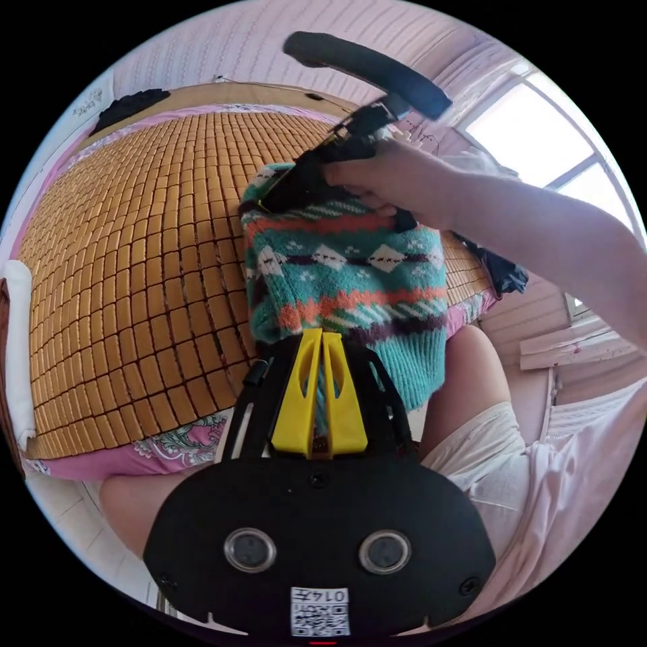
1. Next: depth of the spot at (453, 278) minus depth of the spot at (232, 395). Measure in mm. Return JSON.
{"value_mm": 259}
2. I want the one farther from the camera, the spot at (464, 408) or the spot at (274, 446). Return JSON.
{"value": "spot at (464, 408)"}
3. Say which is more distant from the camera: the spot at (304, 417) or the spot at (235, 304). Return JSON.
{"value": "spot at (235, 304)"}
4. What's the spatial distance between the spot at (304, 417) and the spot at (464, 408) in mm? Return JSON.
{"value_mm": 365}
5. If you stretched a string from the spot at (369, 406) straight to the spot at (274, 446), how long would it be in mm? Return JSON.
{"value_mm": 41}
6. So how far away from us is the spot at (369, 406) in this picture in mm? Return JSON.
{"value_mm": 74}
